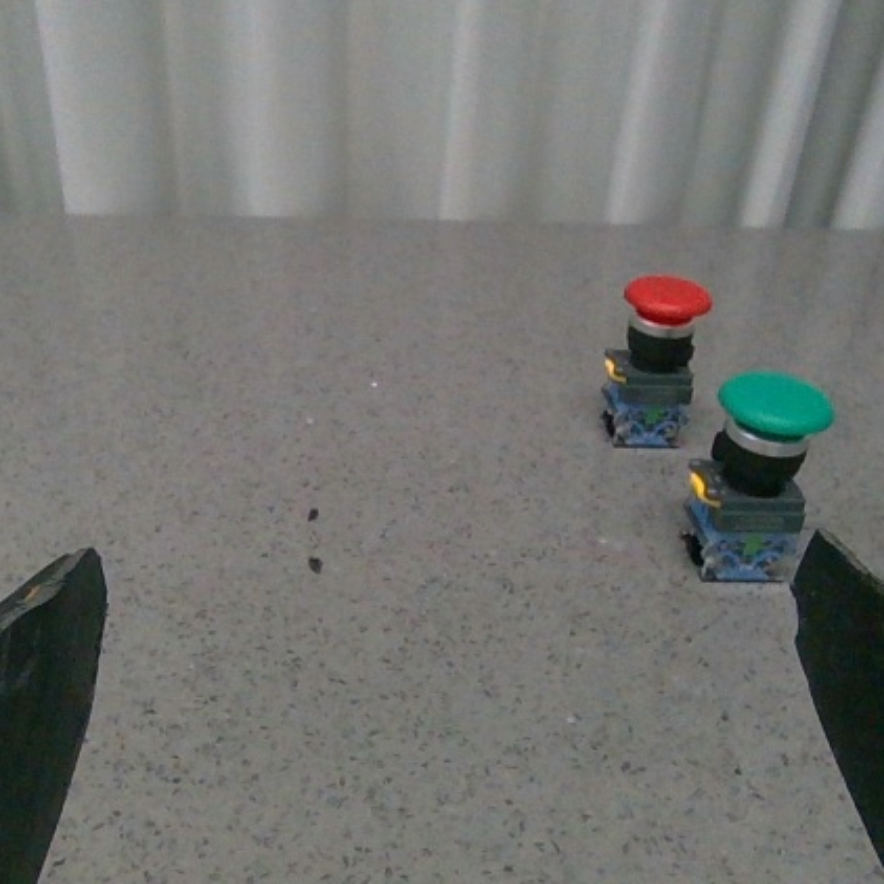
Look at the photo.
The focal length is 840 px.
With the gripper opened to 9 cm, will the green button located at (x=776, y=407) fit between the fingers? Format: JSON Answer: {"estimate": true}
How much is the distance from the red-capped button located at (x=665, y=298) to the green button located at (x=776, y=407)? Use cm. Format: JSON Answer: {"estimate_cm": 9.1}
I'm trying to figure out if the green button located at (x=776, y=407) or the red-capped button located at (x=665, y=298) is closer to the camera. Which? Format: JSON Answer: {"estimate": "green button"}
